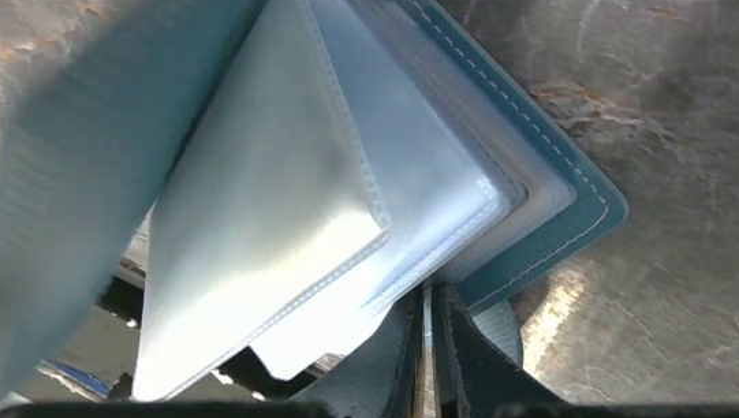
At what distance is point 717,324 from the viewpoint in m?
0.121

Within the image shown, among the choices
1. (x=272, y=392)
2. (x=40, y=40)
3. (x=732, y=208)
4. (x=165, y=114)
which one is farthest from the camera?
(x=272, y=392)

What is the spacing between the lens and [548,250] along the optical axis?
12.9 cm

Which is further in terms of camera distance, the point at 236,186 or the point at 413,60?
the point at 236,186

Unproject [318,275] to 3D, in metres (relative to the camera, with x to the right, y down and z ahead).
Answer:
(-0.011, 0.015, 0.136)

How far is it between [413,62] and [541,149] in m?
0.031

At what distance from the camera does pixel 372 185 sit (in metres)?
0.126

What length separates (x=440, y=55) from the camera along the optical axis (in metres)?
0.116

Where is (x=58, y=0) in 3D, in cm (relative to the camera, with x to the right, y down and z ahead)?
(-8.0, -5.4, 16.3)

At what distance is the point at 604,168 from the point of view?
0.116 m

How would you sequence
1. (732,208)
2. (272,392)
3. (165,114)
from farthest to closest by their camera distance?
(272,392) > (165,114) > (732,208)

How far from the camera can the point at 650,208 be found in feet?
0.378

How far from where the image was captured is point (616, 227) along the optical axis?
0.121 m

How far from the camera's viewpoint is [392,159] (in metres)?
0.123

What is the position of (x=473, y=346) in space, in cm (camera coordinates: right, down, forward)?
(1.8, 2.3, 9.9)

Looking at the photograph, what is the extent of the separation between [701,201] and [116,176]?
120mm

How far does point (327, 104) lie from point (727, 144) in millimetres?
76

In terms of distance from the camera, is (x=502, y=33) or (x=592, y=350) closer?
(x=502, y=33)

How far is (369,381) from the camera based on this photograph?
0.280ft

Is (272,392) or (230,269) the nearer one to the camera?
(230,269)

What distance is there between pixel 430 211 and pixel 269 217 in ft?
0.124

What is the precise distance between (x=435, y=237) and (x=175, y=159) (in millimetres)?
66

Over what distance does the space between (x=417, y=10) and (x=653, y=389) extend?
10.7 centimetres
